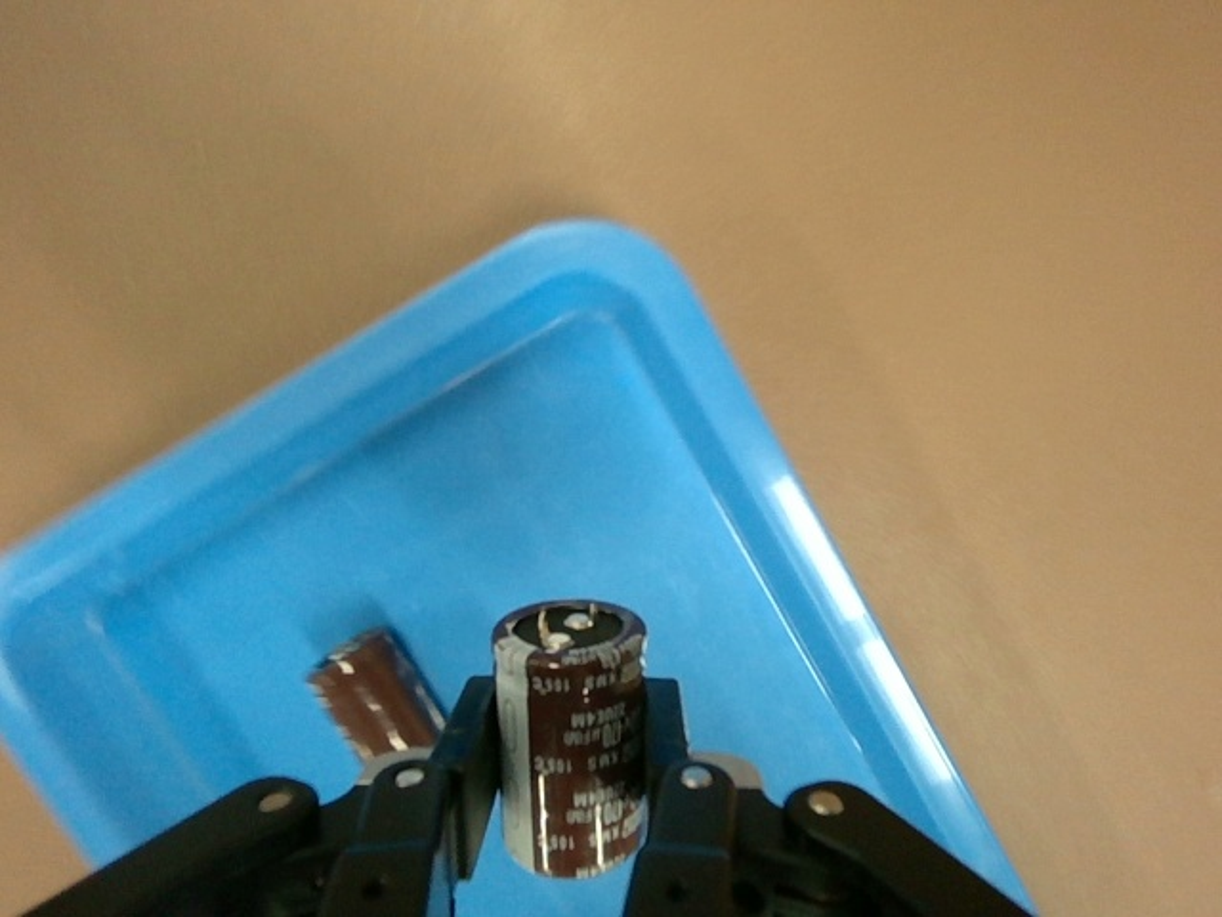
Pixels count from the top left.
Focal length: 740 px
the brown capacitor near (573, 698) long side = 5 centimetres
the brown capacitor near (573, 698) measured width = 3 centimetres
direct distance the blue tray near (764, 480)–the brown capacitor near (573, 698) = 10 centimetres
the brown capacitor near (573, 698) depth (from camera) = 13 centimetres
